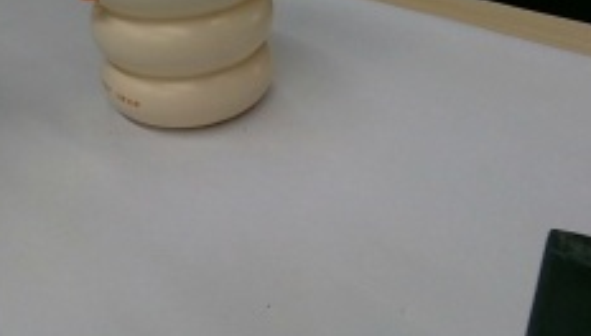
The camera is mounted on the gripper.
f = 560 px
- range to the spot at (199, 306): 21.8 centimetres
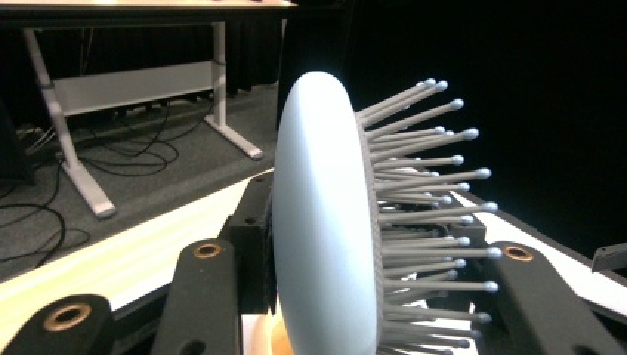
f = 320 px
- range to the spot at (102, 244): 36.7 centimetres
